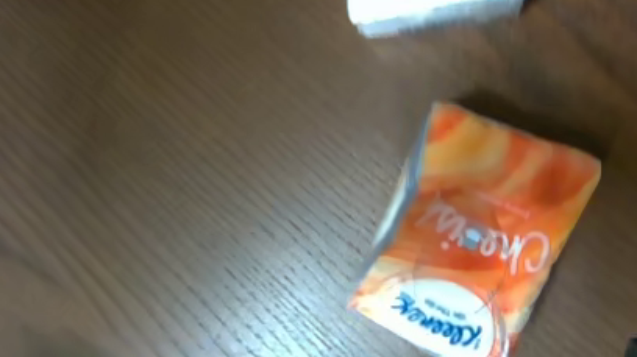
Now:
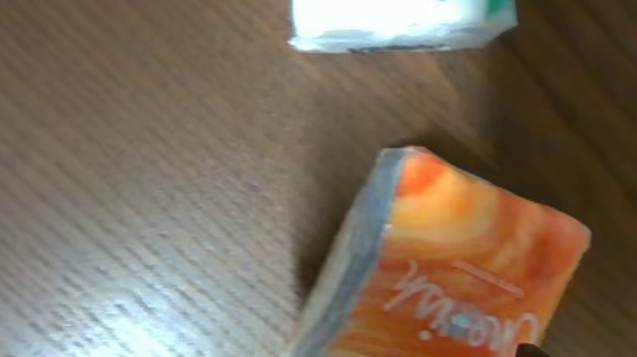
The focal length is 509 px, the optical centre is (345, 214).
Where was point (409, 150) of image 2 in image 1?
[437, 103]
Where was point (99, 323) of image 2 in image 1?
[239, 244]
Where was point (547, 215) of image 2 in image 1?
[556, 151]
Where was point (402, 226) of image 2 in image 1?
[430, 165]
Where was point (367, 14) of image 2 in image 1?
[400, 3]
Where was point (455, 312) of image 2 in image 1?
[467, 228]
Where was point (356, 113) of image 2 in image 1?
[415, 81]
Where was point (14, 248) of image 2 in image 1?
[189, 194]
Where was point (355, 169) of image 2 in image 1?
[415, 126]
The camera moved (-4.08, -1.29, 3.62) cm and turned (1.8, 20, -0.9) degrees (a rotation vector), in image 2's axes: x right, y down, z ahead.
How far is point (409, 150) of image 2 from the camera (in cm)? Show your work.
Match in image 1: (437, 103)
Lens distortion: small
Corrected for the turn = (437, 103) rotated by (-1.8, -20, 0.9) degrees = (259, 120)
Disparity in x = 259 - 409 = -150 px
Pixels from centre = 259 - 345 = -86 px
Depth = (focal length · move right - pixels from centre · move ahead) / disparity = (509 · (-4.08) - (-86) · 3.62) / (-150) = (-2076.72 - (-311.32)) / (-150) = -1765.4 / (-150) = 11.8 cm
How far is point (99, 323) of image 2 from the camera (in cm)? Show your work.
Match in image 1: (239, 244)
Lens distortion: small
Corrected for the turn = (239, 244) rotated by (-1.8, -20, 0.9) degrees = (29, 263)
Disparity in x = 29 - 99 = -70 px
Pixels from centre = 29 - 345 = -316 px
Depth = (focal length · move right - pixels from centre · move ahead) / disparity = (509 · (-4.08) - (-316) · 3.62) / (-70) = (-2076.72 - (-1143.92)) / (-70) = -932.8 / (-70) = 13.3 cm
